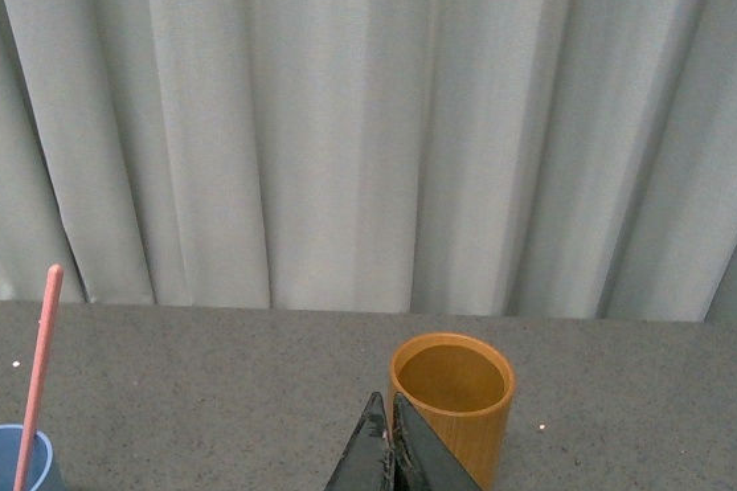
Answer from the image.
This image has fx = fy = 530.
Measured at the fingertips, my distance to the salmon-pink chopstick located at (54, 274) is 0.216 m.
